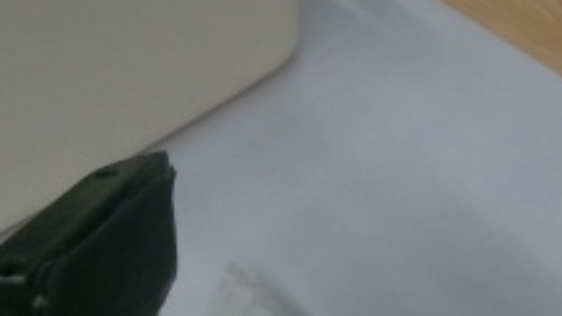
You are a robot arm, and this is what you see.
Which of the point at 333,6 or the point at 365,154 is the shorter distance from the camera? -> That's the point at 365,154.
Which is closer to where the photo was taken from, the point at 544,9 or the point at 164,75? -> The point at 164,75 is closer.
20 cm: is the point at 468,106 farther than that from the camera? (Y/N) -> Y.
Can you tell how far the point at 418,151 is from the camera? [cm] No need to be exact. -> Around 32 cm.
